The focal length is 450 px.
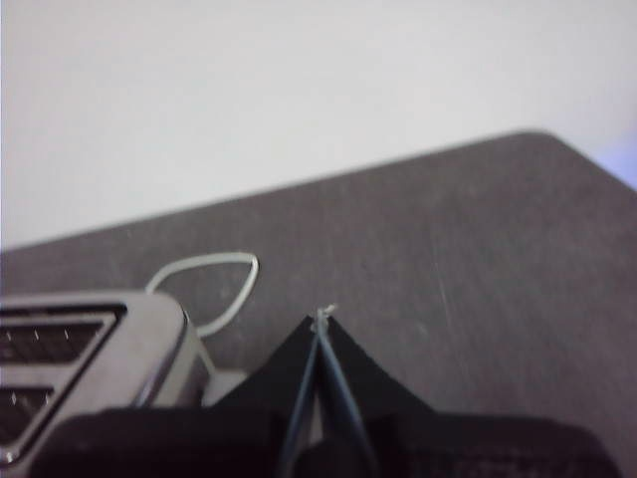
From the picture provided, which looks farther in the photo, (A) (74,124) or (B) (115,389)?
(A) (74,124)

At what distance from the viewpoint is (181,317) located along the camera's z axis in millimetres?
289

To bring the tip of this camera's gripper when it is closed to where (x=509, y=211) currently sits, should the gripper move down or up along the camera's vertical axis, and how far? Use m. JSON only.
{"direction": "up", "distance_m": 0.061}

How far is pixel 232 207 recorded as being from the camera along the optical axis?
76.5 cm

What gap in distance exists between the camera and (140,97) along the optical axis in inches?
27.05

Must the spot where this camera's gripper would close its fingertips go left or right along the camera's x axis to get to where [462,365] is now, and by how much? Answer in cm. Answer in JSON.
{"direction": "right", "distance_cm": 12.8}

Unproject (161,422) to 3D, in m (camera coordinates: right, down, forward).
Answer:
(-0.020, 0.023, 0.056)

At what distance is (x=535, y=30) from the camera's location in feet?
2.265

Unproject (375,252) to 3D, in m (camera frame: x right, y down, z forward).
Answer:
(0.065, 0.020, 0.588)

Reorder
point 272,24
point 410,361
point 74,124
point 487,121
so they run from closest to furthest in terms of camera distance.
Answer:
point 410,361 → point 272,24 → point 74,124 → point 487,121

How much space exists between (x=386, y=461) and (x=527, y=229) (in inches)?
21.93

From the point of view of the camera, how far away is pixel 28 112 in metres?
0.683

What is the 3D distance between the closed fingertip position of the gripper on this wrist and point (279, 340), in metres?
0.376

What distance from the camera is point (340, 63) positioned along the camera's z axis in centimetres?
68.9

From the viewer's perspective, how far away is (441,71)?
712 mm

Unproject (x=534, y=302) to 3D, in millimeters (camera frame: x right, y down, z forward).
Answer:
(216, 67, 468)

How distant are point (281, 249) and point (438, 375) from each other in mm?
296

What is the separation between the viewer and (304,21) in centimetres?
65.1

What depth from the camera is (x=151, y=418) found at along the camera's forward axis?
5.6cm

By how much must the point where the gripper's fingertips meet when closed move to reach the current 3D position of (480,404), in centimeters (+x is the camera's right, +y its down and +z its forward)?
(13.3, 11.9, 25.5)

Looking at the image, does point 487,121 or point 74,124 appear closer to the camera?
point 74,124

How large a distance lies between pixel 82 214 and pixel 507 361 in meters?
0.717

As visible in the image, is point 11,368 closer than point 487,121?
Yes

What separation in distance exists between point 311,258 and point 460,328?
0.223m

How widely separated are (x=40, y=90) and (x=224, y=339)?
480mm

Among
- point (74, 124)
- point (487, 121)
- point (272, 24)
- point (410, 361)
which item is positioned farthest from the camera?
point (487, 121)

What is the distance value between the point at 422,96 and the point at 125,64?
1.494ft
